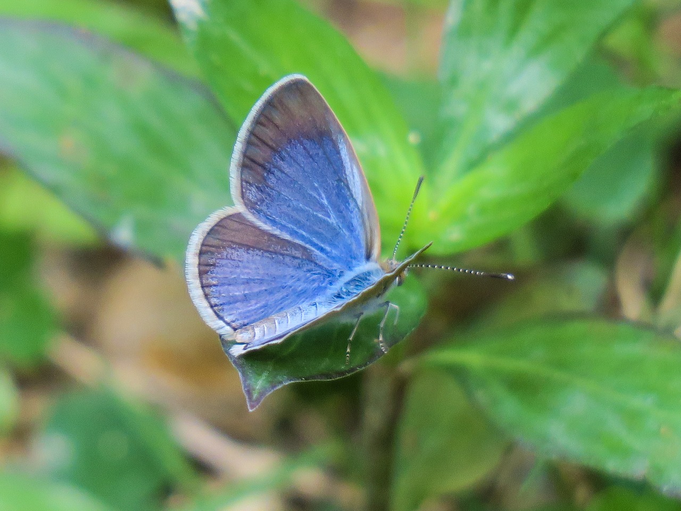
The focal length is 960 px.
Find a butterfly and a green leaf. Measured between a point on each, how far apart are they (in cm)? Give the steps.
Butterfly: pixel (291, 230), depth ≈ 6.0 cm
Green leaf: pixel (328, 347), depth ≈ 5.4 cm
Gap across the image ≈ 0.7 cm
Depth gap = 6.0 − 5.4 = 0.6 cm
Straight-line distance = √(gap across the image² + depth gap²) = √(0.7² + 0.6²) = 0.9 cm
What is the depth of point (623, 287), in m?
0.079
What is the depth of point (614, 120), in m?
0.051
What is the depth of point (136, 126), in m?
0.067
